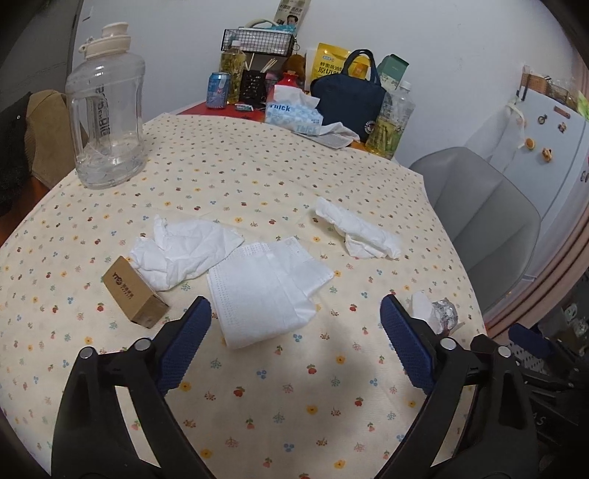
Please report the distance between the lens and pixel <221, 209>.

Roughly 25.1cm

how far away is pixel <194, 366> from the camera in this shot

Roughly 12.7cm

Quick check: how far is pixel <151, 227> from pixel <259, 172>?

Roughly 17.7cm

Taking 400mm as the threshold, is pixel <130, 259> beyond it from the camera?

No

